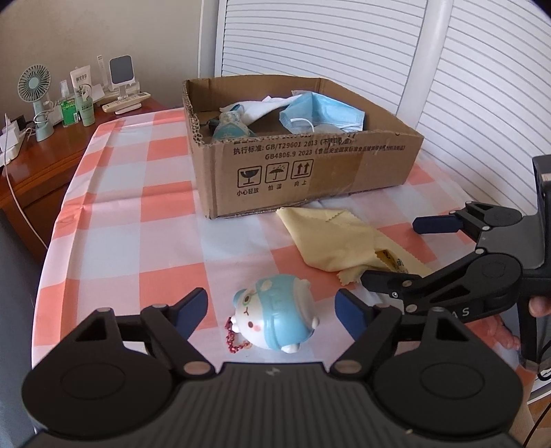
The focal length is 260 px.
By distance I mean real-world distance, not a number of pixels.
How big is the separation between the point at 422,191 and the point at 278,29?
0.640m

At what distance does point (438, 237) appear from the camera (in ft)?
0.822

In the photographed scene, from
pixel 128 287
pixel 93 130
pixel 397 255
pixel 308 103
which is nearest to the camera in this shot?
pixel 128 287

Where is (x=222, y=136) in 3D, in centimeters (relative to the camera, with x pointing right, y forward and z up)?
(-5.4, 26.1, 10.4)

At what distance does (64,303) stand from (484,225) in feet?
1.156

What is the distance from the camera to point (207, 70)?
2.836 feet

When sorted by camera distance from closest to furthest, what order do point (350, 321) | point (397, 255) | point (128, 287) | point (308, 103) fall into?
point (350, 321)
point (128, 287)
point (397, 255)
point (308, 103)

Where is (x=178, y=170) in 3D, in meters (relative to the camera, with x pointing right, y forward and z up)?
(-0.110, 0.280, 0.072)

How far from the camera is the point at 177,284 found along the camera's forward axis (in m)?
0.184

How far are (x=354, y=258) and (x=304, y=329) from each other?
84 millimetres

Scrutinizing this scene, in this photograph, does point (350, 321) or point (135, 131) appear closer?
point (350, 321)

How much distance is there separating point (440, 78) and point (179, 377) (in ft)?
1.838

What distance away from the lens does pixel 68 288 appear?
15.6cm

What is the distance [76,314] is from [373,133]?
30.0 centimetres

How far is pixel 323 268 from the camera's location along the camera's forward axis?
8.03 inches

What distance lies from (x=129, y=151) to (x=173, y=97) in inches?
29.11

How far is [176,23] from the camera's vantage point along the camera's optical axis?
2.131 ft

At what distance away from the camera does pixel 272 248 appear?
0.713 ft

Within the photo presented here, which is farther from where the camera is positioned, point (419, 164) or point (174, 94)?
point (174, 94)

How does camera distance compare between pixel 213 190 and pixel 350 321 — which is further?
pixel 213 190

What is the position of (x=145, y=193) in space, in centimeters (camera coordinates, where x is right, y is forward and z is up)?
(-13.4, 24.6, 4.1)

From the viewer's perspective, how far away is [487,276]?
117 mm

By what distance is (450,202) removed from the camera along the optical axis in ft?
0.978
